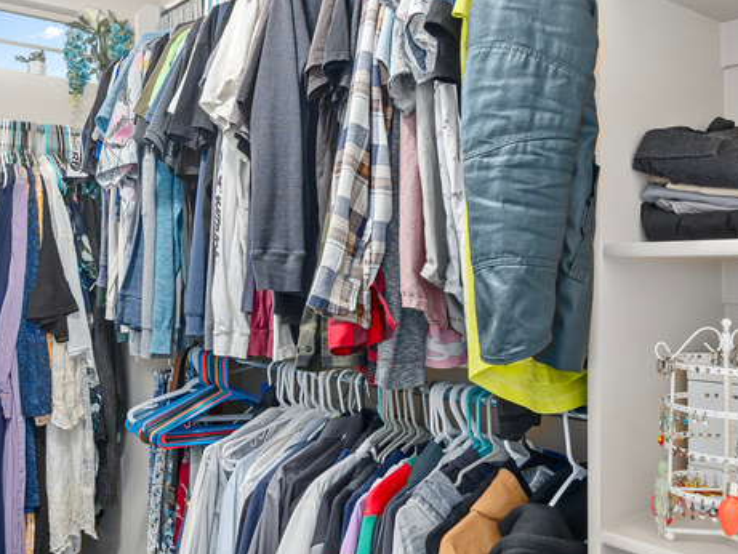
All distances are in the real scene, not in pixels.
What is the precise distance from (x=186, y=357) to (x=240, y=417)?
31cm

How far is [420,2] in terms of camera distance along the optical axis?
1.14m

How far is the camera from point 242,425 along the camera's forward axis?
200 cm

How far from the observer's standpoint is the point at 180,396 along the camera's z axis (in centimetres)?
205

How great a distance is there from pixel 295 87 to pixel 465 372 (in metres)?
0.76

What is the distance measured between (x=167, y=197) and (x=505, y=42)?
3.70ft

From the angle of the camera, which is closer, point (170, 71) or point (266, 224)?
point (266, 224)

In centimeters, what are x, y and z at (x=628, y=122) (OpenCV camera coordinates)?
(37, -23, 117)

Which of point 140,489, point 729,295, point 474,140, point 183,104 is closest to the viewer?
point 474,140

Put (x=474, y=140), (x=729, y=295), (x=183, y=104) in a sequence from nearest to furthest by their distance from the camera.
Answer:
(x=474, y=140) < (x=729, y=295) < (x=183, y=104)

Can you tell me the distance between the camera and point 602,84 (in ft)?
3.71

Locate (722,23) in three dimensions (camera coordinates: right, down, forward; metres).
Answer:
(0.59, -0.44, 1.37)

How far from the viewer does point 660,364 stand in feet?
4.00

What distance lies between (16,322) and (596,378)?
188 centimetres

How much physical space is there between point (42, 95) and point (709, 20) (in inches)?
98.4

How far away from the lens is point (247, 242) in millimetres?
1520

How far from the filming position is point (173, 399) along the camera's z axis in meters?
2.05

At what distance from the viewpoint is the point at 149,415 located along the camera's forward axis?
2019 millimetres

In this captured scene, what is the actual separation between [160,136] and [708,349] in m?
1.19

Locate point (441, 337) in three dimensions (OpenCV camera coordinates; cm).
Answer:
(11, 10, 128)

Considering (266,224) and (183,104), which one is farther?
(183,104)

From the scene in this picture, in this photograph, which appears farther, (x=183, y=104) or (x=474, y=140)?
(x=183, y=104)

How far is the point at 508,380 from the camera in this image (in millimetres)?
1138
